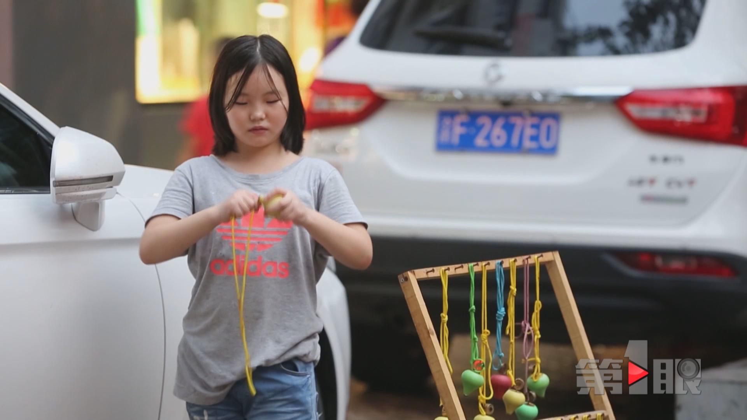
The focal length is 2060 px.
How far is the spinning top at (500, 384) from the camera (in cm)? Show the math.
Edge pixels: (500, 373), (500, 399)
Actual size: about 6.2 cm
Size in the image = 399 - 373 = 26 px
Depth = focal length * actual size / size in the image = 2060 * 6.2 / 26 = 491.2 cm
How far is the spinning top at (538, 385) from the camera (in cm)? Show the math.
Edge pixels: (541, 372), (541, 397)
Actual size: about 6.1 cm
Size in the image = 397 - 372 = 25 px
Depth = focal length * actual size / size in the image = 2060 * 6.1 / 25 = 502.6 cm
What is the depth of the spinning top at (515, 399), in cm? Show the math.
Edge pixels: (505, 412), (524, 395)
Actual size: about 6.0 cm
Size in the image = sqrt((524 - 505)^2 + (412 - 395)^2) = 25 px
Depth = focal length * actual size / size in the image = 2060 * 6.0 / 25 = 494.4 cm
